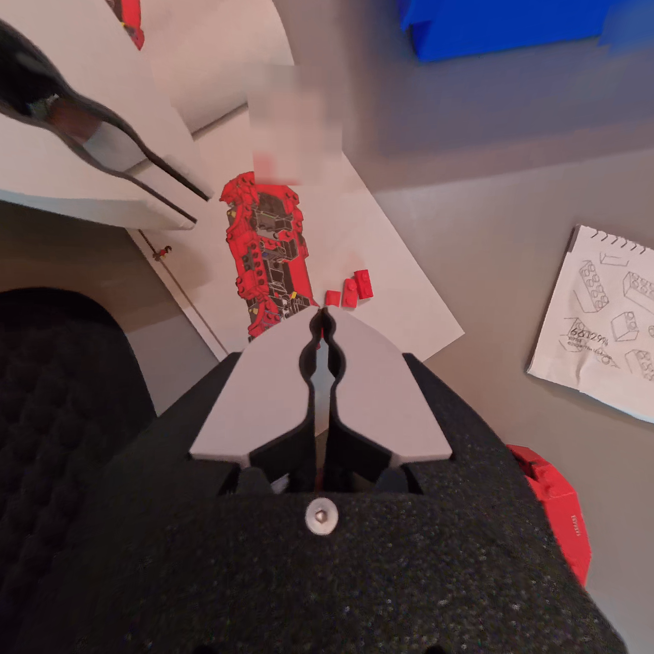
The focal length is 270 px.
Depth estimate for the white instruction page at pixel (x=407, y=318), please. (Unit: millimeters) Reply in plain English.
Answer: Estimated at 162 mm.
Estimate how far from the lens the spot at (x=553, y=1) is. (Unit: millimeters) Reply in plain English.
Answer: I'd estimate 134 mm.
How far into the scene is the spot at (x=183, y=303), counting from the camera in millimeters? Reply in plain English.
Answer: Its depth is about 156 mm.
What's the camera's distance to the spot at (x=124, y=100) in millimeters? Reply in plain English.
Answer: About 84 mm.
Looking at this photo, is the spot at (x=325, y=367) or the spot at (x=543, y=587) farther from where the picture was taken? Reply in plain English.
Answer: It would be the spot at (x=325, y=367).
